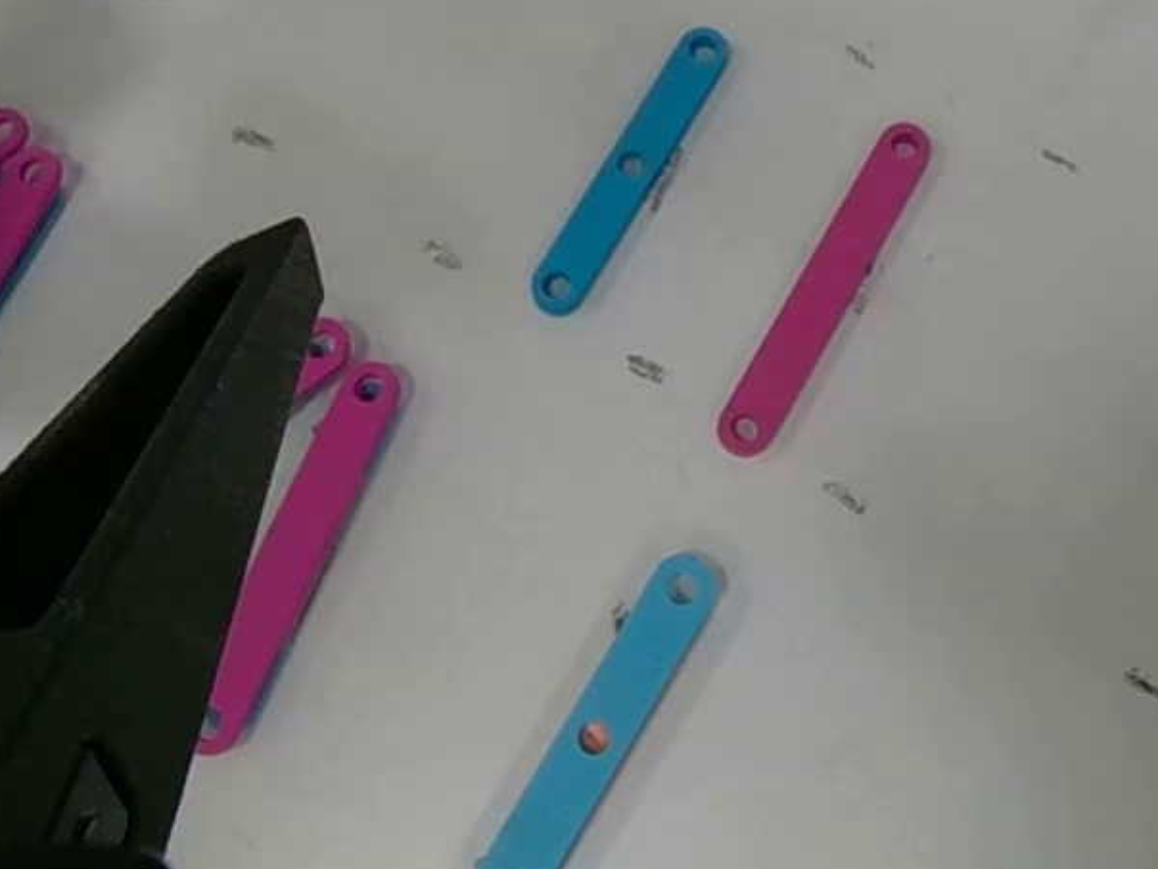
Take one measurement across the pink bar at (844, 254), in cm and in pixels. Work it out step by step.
Physical size ≈ 13.0 cm
Opposite edges: (732, 453), (917, 126)
Size in pixels = √((917 − 732)² + (453 − 126)²) = 376 px
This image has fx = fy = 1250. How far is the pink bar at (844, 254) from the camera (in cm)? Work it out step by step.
Distance from the camera = focal length × physical size / size in pixels = 1250 × 13.0 / 376 = 43.2 cm
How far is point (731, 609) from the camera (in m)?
0.386
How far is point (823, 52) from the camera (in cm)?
45.0
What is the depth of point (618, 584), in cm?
39.0
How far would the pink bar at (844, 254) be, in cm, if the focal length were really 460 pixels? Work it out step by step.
Distance from the camera = focal length × physical size / size in pixels = 460 × 13.0 / 376 = 15.9 cm
